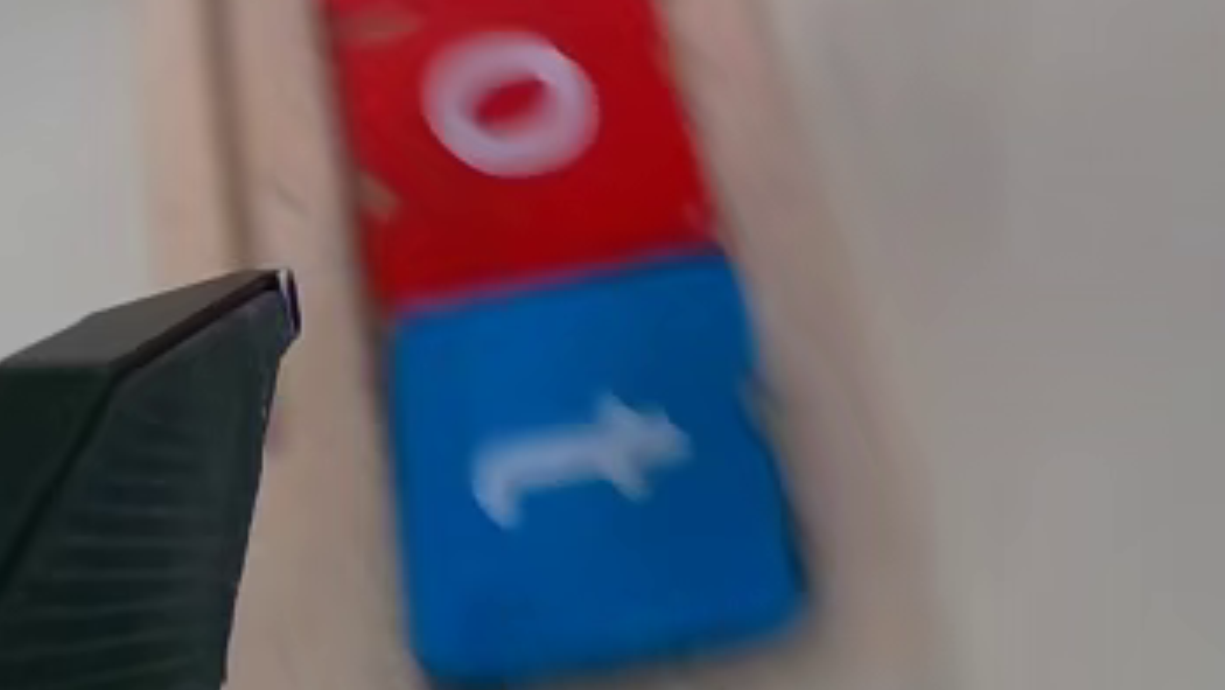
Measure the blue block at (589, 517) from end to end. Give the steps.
True size ≈ 3.2 cm
Edge pixels: (543, 288), (618, 662)
Size in pixels = √((618 − 543)² + (662 − 288)²) = 381 px
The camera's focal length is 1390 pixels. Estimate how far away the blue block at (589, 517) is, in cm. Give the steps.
Distance from the camera = focal length × true size / size in pixels = 1390 × 3.2 / 381 = 11.7 cm
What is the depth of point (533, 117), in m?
0.130
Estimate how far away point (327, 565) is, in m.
0.119
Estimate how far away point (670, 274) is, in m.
0.122
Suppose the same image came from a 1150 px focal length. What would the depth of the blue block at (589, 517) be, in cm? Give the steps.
Distance from the camera = focal length × true size / size in pixels = 1150 × 3.2 / 381 = 9.7 cm
